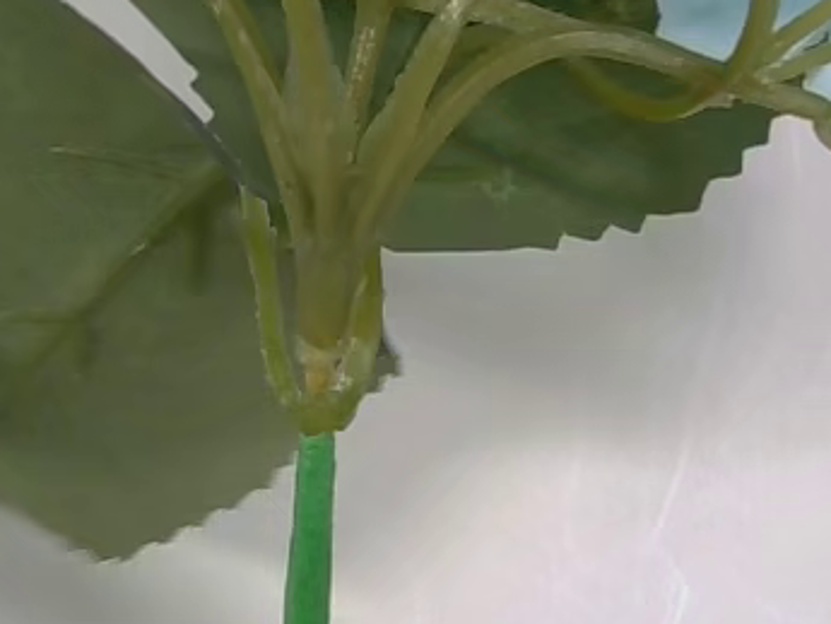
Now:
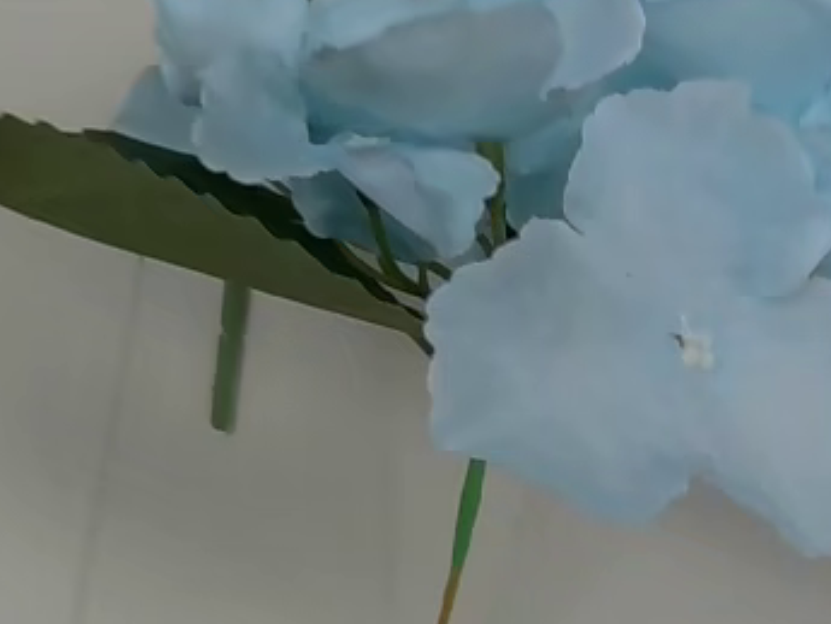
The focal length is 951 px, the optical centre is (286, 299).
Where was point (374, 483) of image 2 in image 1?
out of view
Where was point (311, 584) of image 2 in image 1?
out of view
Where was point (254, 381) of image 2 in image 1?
out of view
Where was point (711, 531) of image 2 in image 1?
out of view
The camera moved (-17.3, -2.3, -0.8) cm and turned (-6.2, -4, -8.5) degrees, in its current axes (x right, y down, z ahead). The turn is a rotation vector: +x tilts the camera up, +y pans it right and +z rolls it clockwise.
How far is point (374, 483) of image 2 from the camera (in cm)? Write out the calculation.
Match in image 1: out of view, so can't triangulate
Estimated depth ≈ 27.7 cm
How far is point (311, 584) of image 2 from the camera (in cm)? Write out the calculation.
Match in image 1: out of view, so can't triangulate
Estimated depth ≈ 29.3 cm
